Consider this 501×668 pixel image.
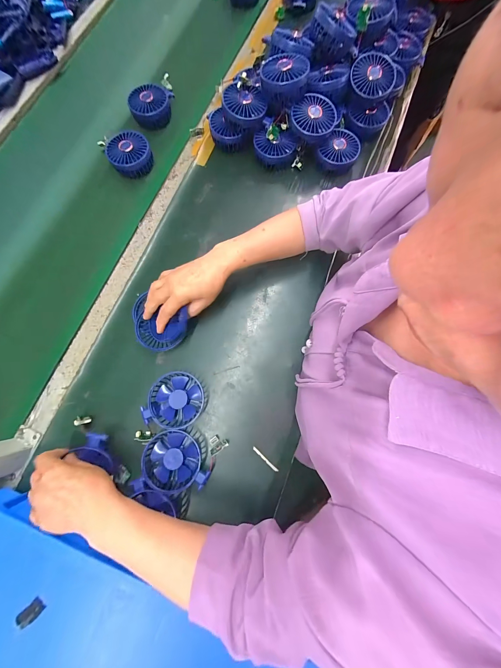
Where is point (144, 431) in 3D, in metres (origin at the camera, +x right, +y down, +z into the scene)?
(-0.177, 0.161, 0.425)

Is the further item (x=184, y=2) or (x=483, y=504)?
(x=184, y=2)

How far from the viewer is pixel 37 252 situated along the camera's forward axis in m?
0.502

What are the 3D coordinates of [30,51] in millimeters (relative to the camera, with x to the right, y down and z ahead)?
(-502, -648, 553)

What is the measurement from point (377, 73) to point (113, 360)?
73.5 cm

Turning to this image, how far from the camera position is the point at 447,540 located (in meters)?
0.147

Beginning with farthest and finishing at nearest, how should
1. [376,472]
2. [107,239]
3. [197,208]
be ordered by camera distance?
[107,239] → [197,208] → [376,472]

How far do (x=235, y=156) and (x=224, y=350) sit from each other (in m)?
0.433

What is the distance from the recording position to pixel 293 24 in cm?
61.0

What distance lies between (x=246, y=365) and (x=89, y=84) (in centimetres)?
81.4

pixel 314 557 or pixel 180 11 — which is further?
pixel 180 11

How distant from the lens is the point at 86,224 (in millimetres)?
547

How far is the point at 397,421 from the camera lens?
17.9cm

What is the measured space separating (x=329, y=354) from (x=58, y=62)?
88.0 cm

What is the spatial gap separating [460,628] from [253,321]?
15.58 inches

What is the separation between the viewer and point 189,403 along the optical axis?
1.397ft

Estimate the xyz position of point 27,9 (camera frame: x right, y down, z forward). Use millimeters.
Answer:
(-511, -746, 552)

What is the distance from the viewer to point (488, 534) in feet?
0.437

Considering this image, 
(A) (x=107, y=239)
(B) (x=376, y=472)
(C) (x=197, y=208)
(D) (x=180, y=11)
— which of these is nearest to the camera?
(B) (x=376, y=472)

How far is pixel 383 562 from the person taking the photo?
0.173 m

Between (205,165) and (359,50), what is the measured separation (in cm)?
38.9

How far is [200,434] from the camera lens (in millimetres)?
429
